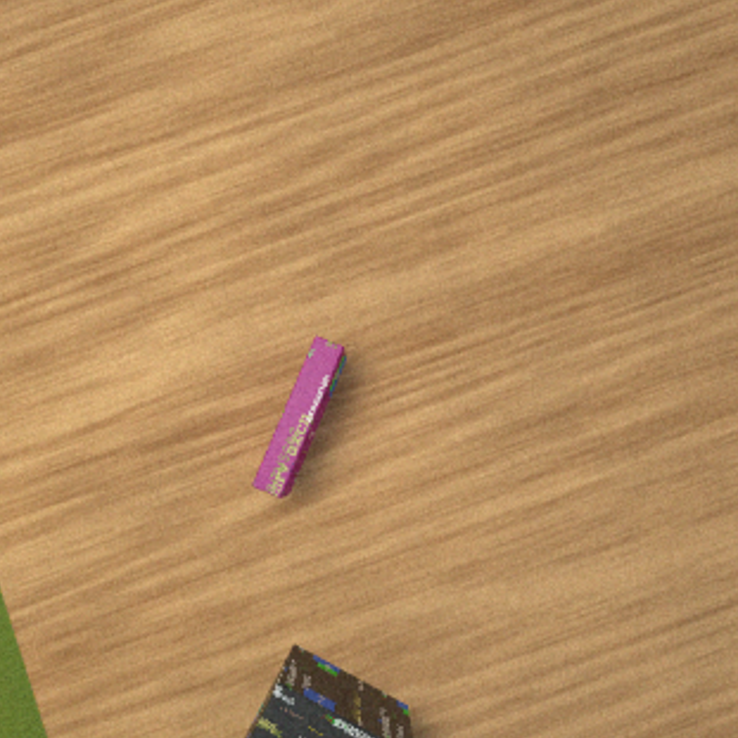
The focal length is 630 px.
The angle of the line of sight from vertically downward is 8°.
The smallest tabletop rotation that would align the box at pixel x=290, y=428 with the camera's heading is 23°.
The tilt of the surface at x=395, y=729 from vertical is 0°.
